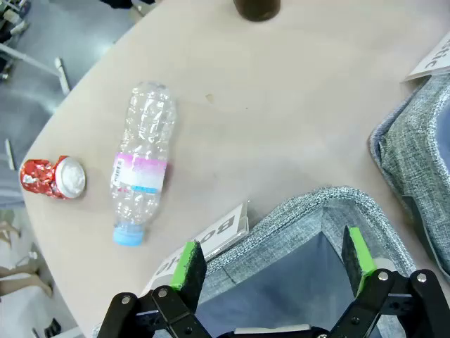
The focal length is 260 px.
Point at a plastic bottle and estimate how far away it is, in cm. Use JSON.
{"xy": [141, 158], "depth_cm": 23.6}
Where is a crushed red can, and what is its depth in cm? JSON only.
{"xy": [61, 181], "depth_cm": 27.8}
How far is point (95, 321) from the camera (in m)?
0.299
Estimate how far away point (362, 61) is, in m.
0.230
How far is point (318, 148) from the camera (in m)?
0.238
